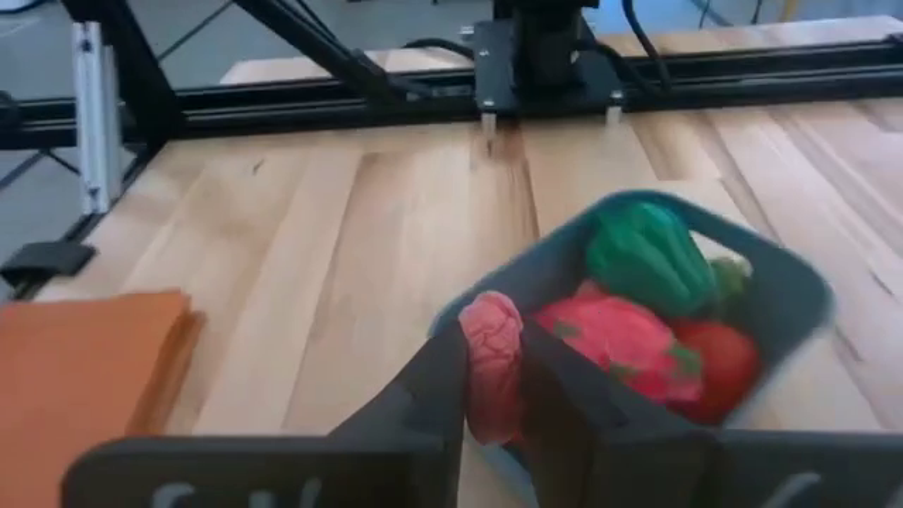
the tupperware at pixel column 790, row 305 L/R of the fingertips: right
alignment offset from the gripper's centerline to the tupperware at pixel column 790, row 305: right 135 millimeters, down 31 millimeters
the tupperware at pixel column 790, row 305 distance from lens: 193 millimeters
